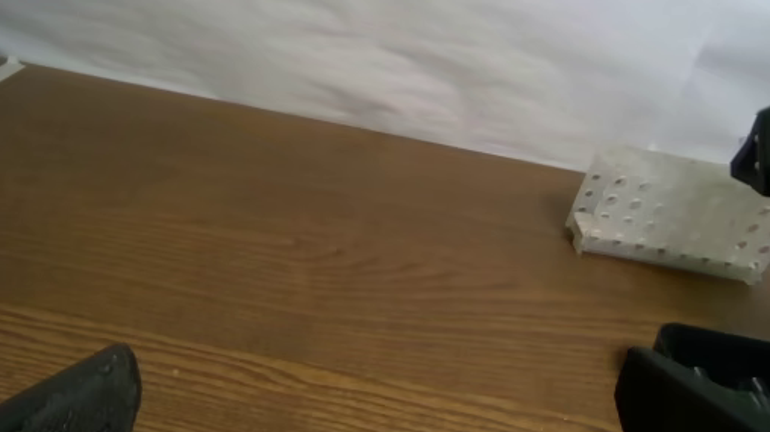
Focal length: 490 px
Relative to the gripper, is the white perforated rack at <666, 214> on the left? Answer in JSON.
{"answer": false}
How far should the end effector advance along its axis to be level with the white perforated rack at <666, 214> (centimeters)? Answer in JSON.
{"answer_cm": 34.3}
